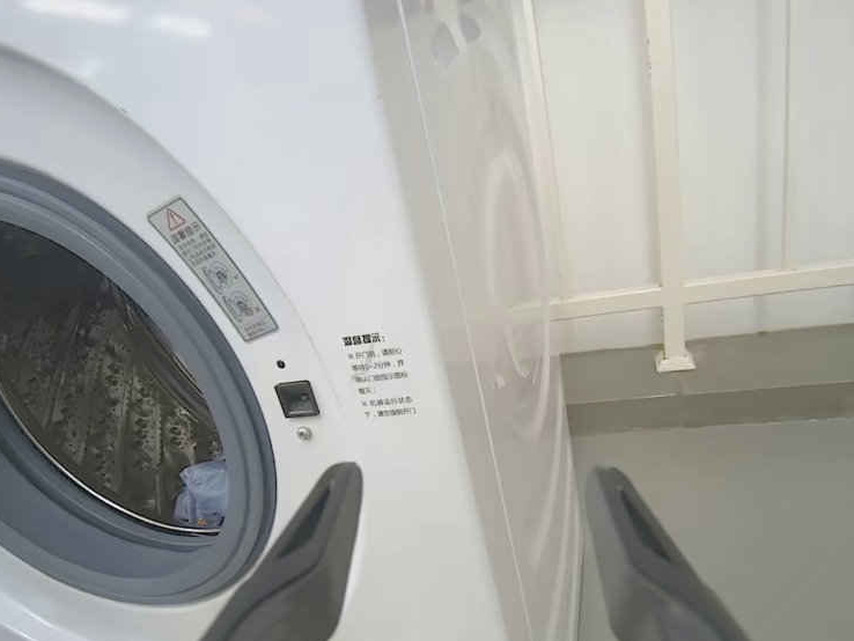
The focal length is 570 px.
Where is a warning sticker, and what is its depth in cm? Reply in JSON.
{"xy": [176, 222], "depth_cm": 29.1}
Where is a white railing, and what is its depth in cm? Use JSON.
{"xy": [628, 300], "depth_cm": 100.6}
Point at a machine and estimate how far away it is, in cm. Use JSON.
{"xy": [130, 245], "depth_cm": 30.4}
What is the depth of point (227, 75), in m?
0.240
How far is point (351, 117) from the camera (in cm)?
23.6
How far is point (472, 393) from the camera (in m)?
0.315
